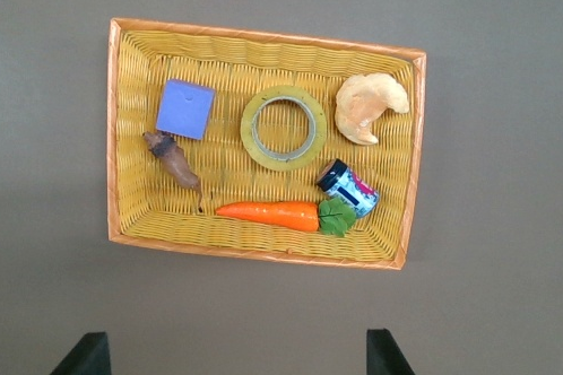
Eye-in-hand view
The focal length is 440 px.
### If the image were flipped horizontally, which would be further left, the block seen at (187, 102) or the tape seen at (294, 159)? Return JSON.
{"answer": "the tape"}

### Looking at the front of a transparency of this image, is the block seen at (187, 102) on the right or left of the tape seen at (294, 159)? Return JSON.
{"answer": "left"}

